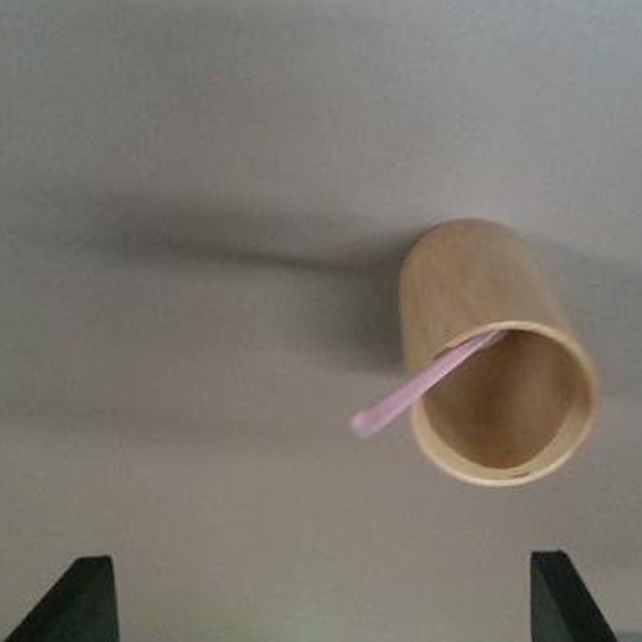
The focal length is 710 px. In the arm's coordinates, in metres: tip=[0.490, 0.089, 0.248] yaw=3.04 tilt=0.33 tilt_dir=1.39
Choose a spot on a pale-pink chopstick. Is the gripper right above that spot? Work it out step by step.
Pale-pink chopstick: at (375, 417)
Where the gripper would land: (360, 220)
Error right in the image ≈ 0.010 m
Error up in the image ≈ -0.001 m
Image right, in the arm's axes = (cos(yaw), sin(yaw)) = (cos(3.04), sin(3.04)) = (-0.995, 0.101)
Image up, in the arm's axes = (-sin(yaw), cos(yaw)) = (-0.101, -0.995)
Move = error right * image right + error up * image up = 0.010 * (-0.995, 0.101) + (-0.001) * (-0.101, -0.995) = (-0.010, 0.002) m
Goal = tip + move = (0.490, 0.089) + (-0.010, 0.002) = (0.480, 0.091) m
Distance to move = sqrt((-0.010)^2 + 0.002^2) = 0.010 m
Lined up (within 0.02 m)? 0.010 < 0.02, so yes
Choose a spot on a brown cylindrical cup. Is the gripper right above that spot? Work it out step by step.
Brown cylindrical cup: at (508, 417)
Where the gripper would land: (360, 220)
Error right in the image ≈ 0.071 m
Error up in the image ≈ -0.064 m
Image right, in the arm's axes = (cos(yaw), sin(yaw)) = (cos(3.04), sin(3.04)) = (-0.995, 0.101)
Image up, in the arm's axes = (-sin(yaw), cos(yaw)) = (-0.101, -0.995)
Move = error right * image right + error up * image up = 0.071 * (-0.995, 0.101) + (-0.064) * (-0.101, -0.995) = (-0.064, 0.071) m
Goal = tip + move = (0.490, 0.089) + (-0.064, 0.071) = (0.426, 0.160) m
Distance to move = sqrt((-0.064)^2 + 0.071^2) = 0.096 m
Lined up (within 0.02 m)? 0.096 >= 0.02, so no
